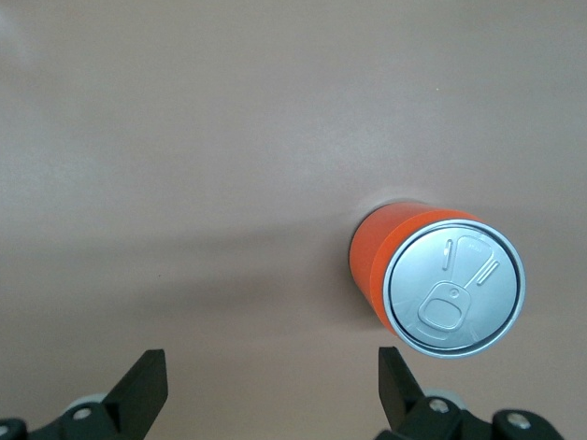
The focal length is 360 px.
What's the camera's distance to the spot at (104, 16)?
22.6 inches
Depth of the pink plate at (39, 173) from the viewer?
can't see any pink plate
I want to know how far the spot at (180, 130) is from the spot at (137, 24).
7.0 inches
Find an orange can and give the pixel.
(434, 276)
